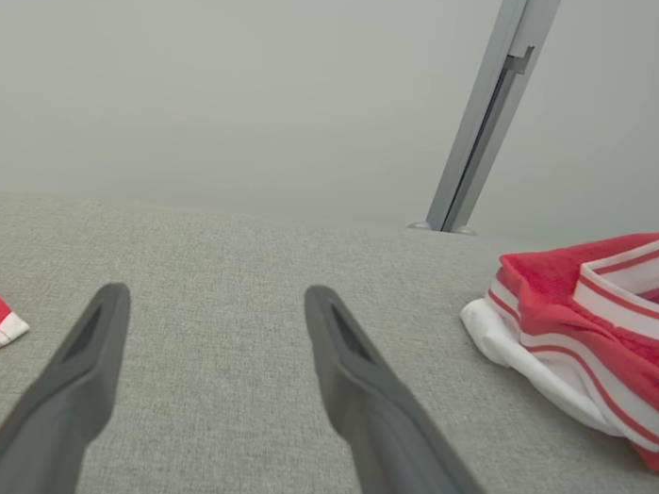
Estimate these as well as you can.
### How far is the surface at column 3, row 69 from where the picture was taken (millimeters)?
Depth: 603 millimeters.

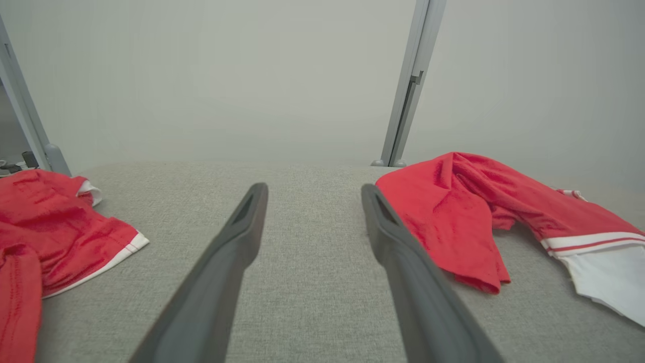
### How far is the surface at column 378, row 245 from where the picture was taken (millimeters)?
Depth: 83 millimeters.

